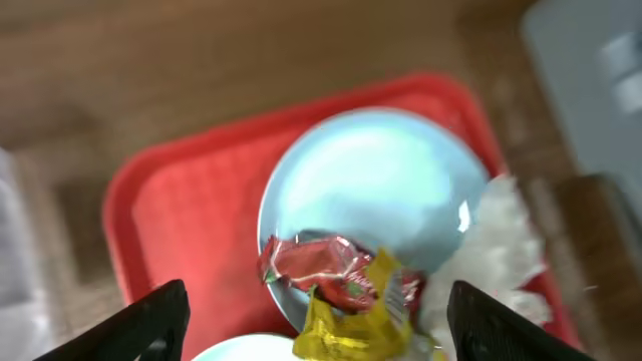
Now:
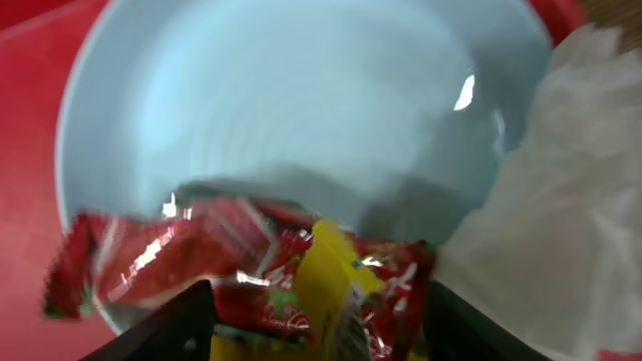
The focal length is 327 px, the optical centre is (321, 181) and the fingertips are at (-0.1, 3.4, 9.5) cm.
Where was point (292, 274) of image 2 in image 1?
[361, 275]
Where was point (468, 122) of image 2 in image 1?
[446, 214]
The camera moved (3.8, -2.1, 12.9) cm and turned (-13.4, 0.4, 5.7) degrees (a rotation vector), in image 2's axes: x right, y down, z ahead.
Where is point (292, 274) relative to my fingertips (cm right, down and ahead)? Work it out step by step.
In image 1: (361, 275)
Lens distortion: small
Corrected for the turn = (361, 275) rotated by (13.4, -0.4, -5.7) degrees = (362, 192)
Shift in y = 192 - 274 = -82 px
Pixels from centre = 192 - 181 = 11 px
Depth = (focal length × move down - pixels from centre × move ahead) / shift = (327 × (-2.1) - 11 × 12.9) / (-82) = (-686.7 - 141.9) / (-82) = -828.6 / (-82) = 10.1 cm
Right of the camera = (x - centre x) × depth / focal length = (292 - 321) × 10.1 / 327 = -0.9 cm
Down from the camera = (y - centre y) × depth / focal length = (274 - 181) × 10.1 / 327 = 2.9 cm
From the fingertips = (right, down, depth) - fingertips = (-0.9, 2.9, 10.1) - (-0.1, 3.4, 9.5) = (-0.8, -0.5, 0.6) cm
Between the fingers? maybe
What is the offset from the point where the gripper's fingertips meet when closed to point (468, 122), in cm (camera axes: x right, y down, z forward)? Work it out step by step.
In image 1: (446, 214)
Lens distortion: small
Corrected for the turn = (446, 214) rotated by (13.4, -0.4, -5.7) degrees = (443, 125)
Shift in x = 443 - 468 = -25 px
Pixels from centre = 443 - 321 = 122 px
Depth = (focal length × move right - pixels from centre × move ahead) / shift = (327 × 3.8 - 122 × 12.9) / (-25) = (1242.6 - 1573.8) / (-25) = -331.2 / (-25) = 13.2 cm
Right of the camera = (x - centre x) × depth / focal length = (468 - 321) × 13.2 / 327 = 5.9 cm
Down from the camera = (y - centre y) × depth / focal length = (122 - 181) × 13.2 / 327 = -2.4 cm
From the fingertips = (right, down, depth) - fingertips = (5.9, -2.4, 13.2) - (-0.1, 3.4, 9.5) = (6.0, -5.8, 3.7) cm
Between the fingers? no
